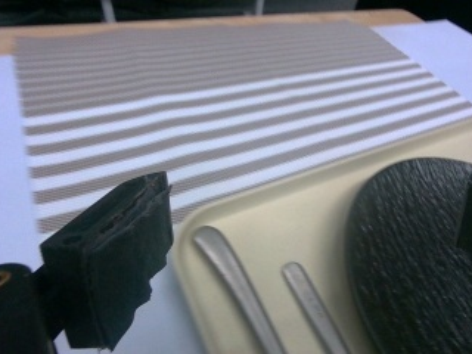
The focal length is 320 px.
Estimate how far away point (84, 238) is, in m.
0.06
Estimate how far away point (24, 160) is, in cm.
21.8
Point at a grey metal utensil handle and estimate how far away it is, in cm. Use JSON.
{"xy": [210, 239], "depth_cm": 19.6}
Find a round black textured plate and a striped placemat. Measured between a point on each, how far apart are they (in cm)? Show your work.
Round black textured plate: pixel (432, 310), depth ~ 18.4 cm
Striped placemat: pixel (226, 106), depth ~ 29.9 cm
Difference across the image ~ 20.0 cm
Depth difference = 29.9 - 18.4 = 11.5 cm
Straight-line distance = sqrt(difference across the image**2 + depth difference**2) = sqrt(20.0**2 + 11.5**2) = 23.1 cm
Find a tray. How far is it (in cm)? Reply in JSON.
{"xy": [279, 221], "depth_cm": 22.0}
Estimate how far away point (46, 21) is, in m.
1.49
